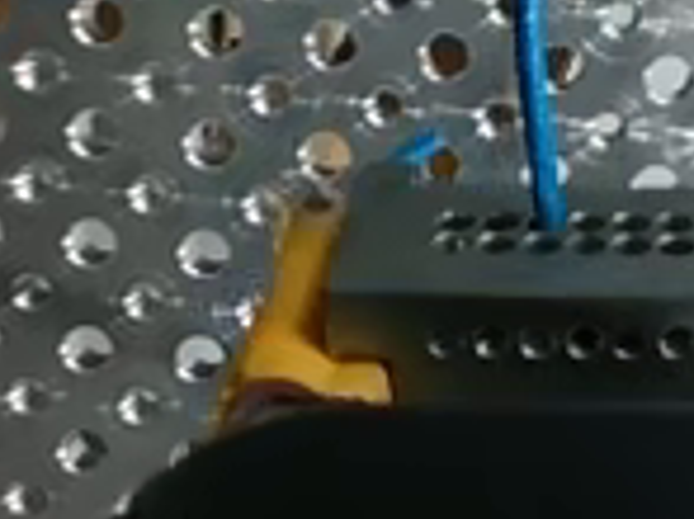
real distance the spot at pixel (x=96, y=483) to the connector located at (x=578, y=266) - 18.3cm
distance the spot at pixel (x=616, y=77) to the spot at pixel (x=195, y=30) - 7.5cm
3D distance between the spot at pixel (x=77, y=257) and the spot at pixel (x=460, y=25) - 8.5cm
